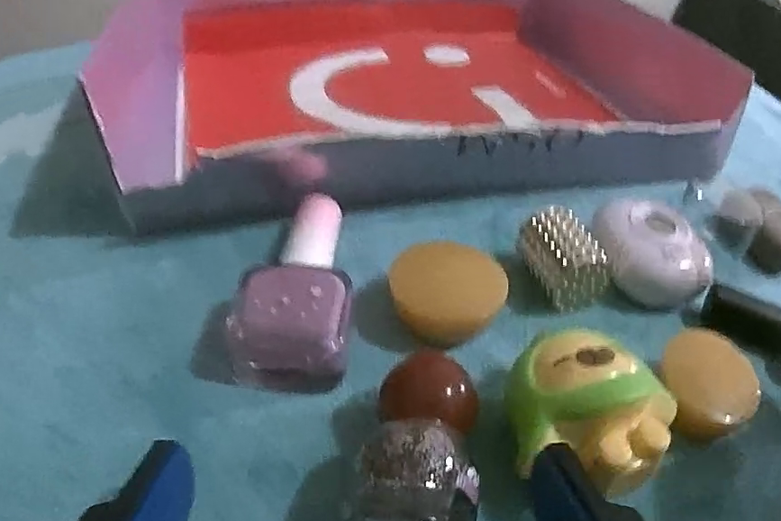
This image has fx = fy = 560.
- If a robot sorting these two by position mixed up its rule and ordered them right-to-left instead of left-to-right, which comes first, the green-hooded toy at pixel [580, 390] or the purple polish bottle at pixel [290, 313]?
(A) the purple polish bottle
(B) the green-hooded toy
- B
- If someone pokes the left side of the green-hooded toy from the camera's perspective, does it slide farther or closer with respect to the purple polish bottle at pixel [290, 313]?
(A) closer
(B) farther
- B
